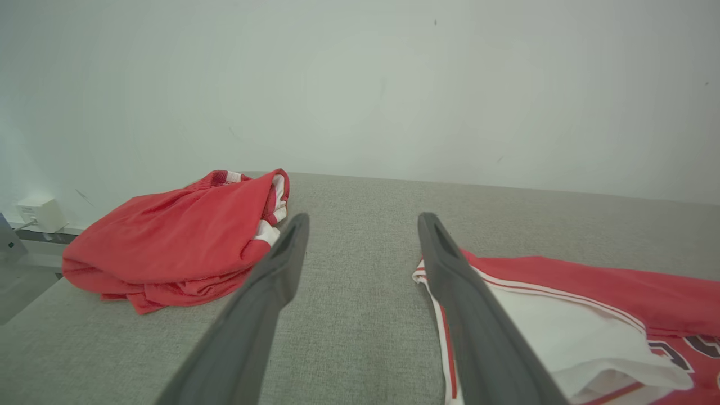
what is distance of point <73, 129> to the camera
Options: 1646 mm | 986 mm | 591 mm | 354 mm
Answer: 591 mm
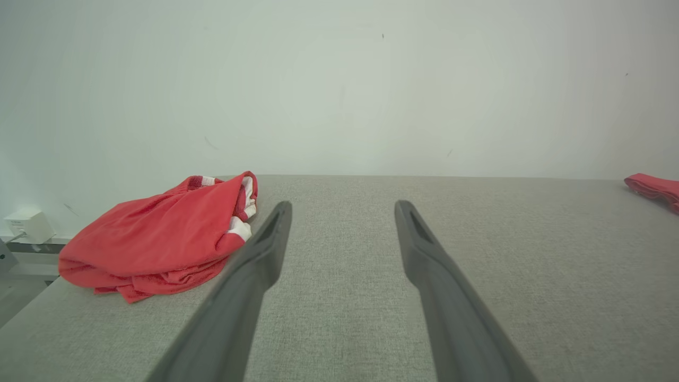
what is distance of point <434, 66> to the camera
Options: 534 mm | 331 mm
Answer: 534 mm
